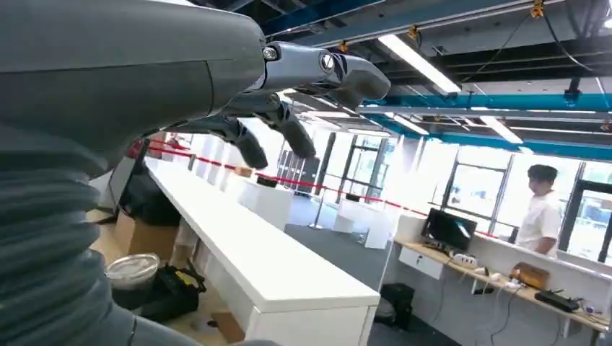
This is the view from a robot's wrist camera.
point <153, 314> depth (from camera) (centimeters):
65.4
